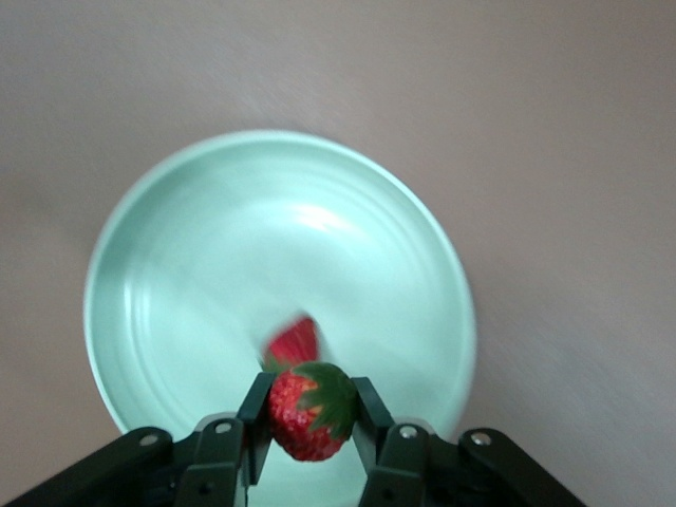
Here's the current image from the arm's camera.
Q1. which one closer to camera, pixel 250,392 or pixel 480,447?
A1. pixel 480,447

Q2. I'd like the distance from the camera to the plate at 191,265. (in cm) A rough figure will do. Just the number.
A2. 23

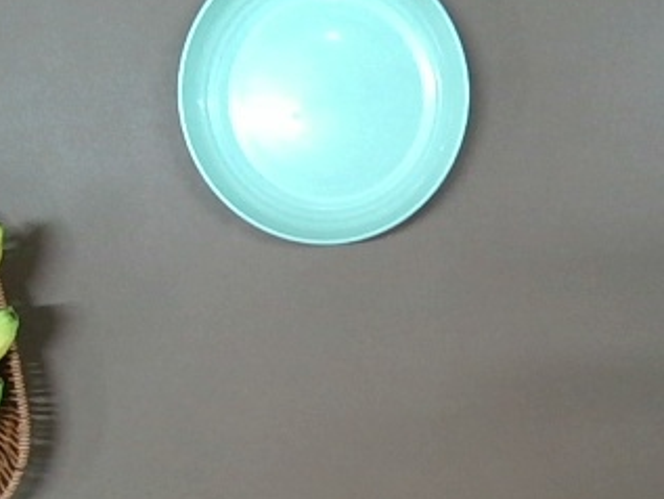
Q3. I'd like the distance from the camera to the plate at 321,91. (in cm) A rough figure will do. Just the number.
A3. 59

